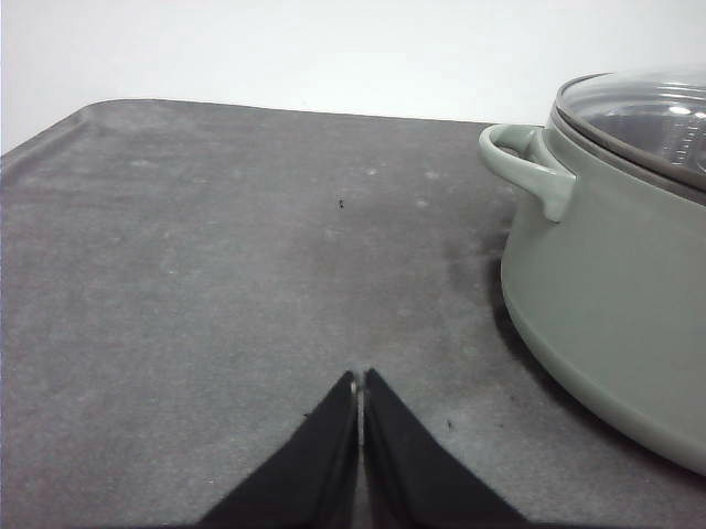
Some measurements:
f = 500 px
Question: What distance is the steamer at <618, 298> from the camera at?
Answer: 8.6 inches

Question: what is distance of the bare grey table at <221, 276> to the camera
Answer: 14.3 inches

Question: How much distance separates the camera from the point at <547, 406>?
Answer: 10.9 inches

